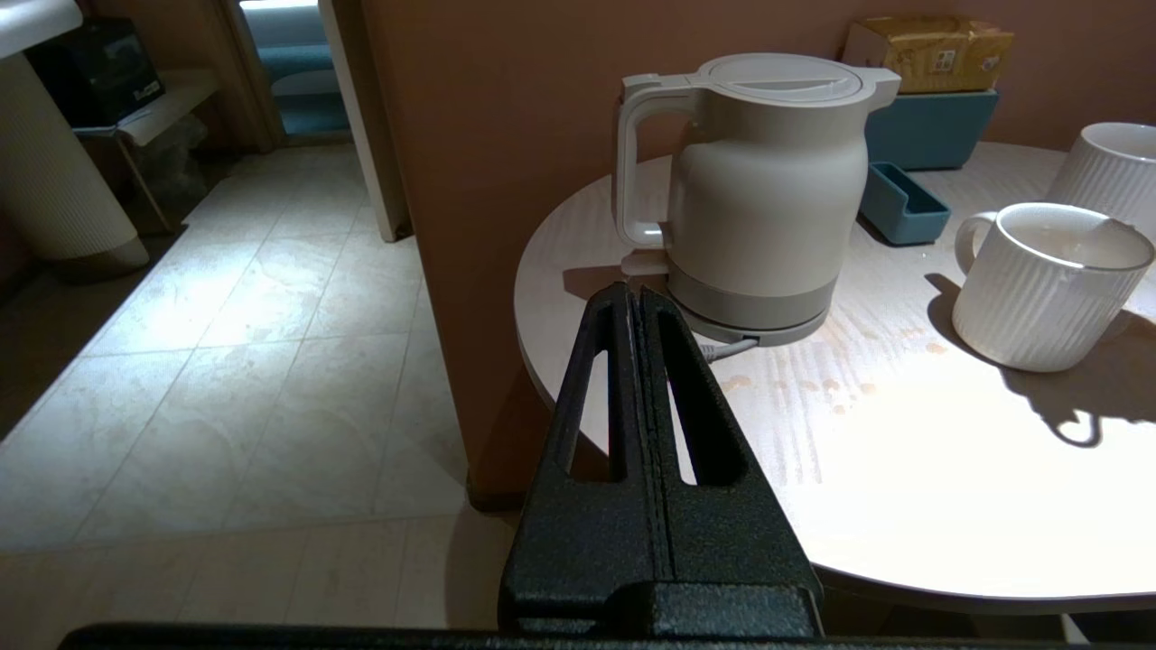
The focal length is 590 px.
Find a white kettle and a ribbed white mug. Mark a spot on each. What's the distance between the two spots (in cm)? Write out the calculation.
White kettle: pixel (759, 181), depth ~ 38.6 cm
Ribbed white mug: pixel (1048, 285), depth ~ 38.9 cm
Offset in the image plane ~ 21.1 cm
Depth offset = 38.9 - 38.6 = 0.3 cm
Total distance = sqrt(offset in the image plane**2 + depth offset**2) = sqrt(21.1**2 + 0.3**2) = 21.1 cm
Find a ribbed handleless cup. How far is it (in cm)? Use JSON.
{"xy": [1110, 163], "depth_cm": 51.0}
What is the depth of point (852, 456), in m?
0.375
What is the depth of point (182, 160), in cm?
198.9
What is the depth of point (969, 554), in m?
0.317
